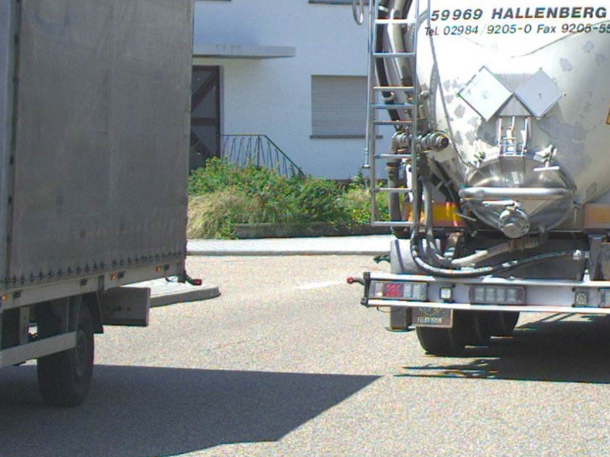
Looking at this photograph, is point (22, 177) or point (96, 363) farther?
point (96, 363)

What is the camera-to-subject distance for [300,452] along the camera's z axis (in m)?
14.0

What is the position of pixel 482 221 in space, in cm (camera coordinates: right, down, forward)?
(138, -6, 1918)

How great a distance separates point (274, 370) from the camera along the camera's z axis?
63.8ft

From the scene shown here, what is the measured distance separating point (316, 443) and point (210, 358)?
6209 mm

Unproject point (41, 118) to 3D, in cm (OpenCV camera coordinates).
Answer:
(-148, -61, 1391)

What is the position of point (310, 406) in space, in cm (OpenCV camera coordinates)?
(4, 120, 1675)

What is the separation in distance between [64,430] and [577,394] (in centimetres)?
476

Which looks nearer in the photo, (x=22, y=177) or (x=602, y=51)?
(x=22, y=177)

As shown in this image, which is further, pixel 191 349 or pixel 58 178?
pixel 191 349

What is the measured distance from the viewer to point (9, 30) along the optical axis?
1366 cm

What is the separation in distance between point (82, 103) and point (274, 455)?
7.76 feet

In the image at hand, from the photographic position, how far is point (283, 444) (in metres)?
14.4

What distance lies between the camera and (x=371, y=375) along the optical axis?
63.5 ft

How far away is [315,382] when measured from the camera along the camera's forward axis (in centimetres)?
1855

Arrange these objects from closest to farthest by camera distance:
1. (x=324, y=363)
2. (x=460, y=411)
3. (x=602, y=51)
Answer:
(x=460, y=411) < (x=602, y=51) < (x=324, y=363)

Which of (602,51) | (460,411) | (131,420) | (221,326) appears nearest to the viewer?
(131,420)

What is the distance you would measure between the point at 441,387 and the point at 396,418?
2492mm

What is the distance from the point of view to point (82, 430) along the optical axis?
1480 centimetres

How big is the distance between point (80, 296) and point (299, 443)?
167cm

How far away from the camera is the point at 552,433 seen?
599 inches

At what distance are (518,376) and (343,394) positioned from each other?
2357 millimetres

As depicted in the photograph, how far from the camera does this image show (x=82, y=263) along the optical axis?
1482 cm
